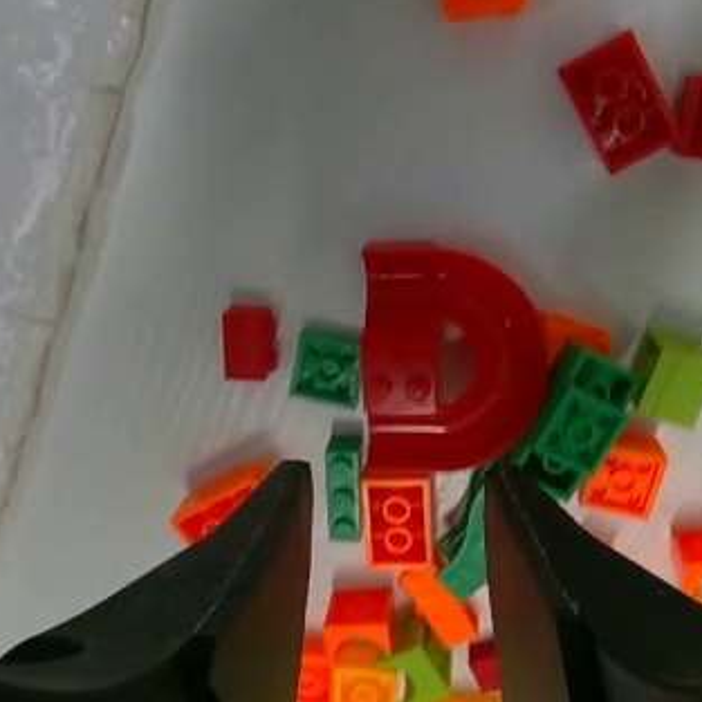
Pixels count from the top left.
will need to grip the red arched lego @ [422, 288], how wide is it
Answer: 3.9 cm.
